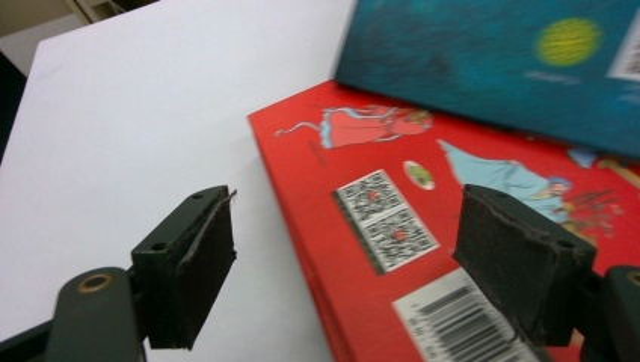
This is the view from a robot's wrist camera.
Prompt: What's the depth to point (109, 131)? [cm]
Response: about 24.8 centimetres

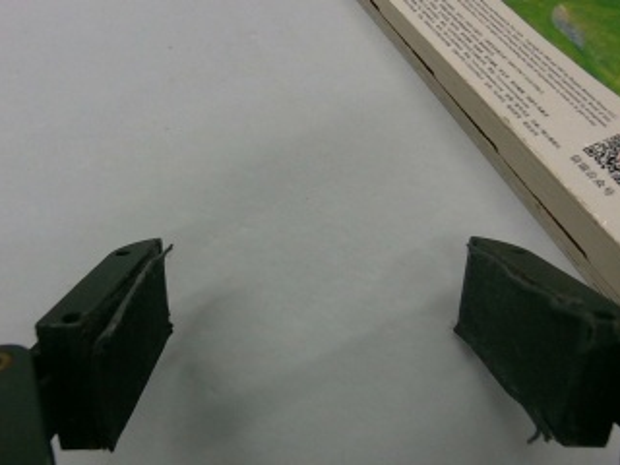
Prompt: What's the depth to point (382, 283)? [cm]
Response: about 11.5 centimetres

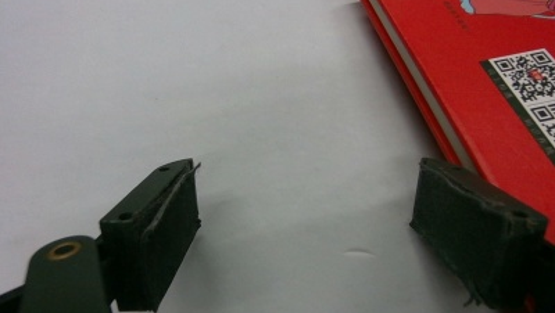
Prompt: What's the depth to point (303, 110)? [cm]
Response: about 12.9 centimetres

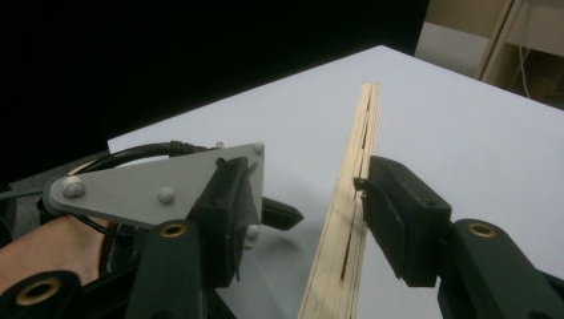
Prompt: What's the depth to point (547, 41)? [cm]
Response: about 123.9 centimetres

